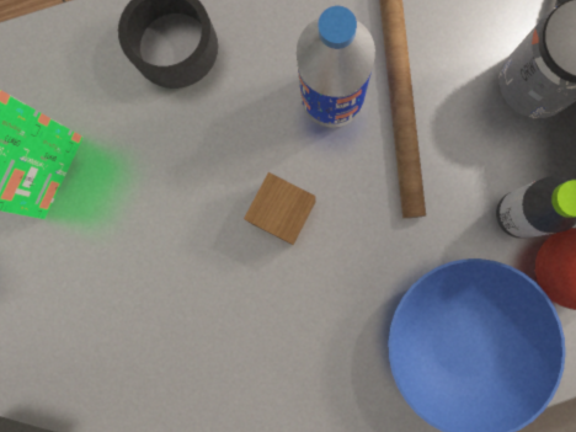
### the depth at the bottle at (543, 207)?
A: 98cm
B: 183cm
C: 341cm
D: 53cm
D

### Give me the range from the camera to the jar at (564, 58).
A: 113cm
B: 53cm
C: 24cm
B

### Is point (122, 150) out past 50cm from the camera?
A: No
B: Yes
B

